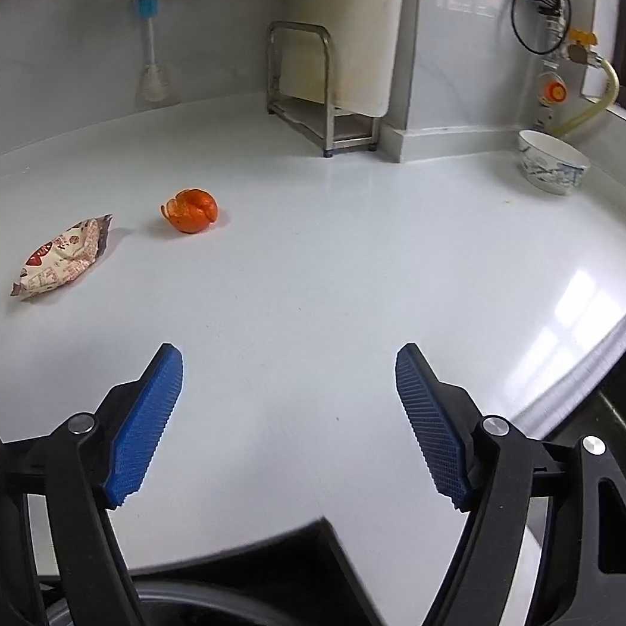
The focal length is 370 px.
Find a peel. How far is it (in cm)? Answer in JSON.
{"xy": [191, 210], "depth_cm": 31.7}
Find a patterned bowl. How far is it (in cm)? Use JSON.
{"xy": [551, 160], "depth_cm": 37.1}
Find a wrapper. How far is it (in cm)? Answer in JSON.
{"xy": [64, 264], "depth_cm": 27.7}
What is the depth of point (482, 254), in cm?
31.0
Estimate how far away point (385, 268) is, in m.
0.296
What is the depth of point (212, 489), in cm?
16.3
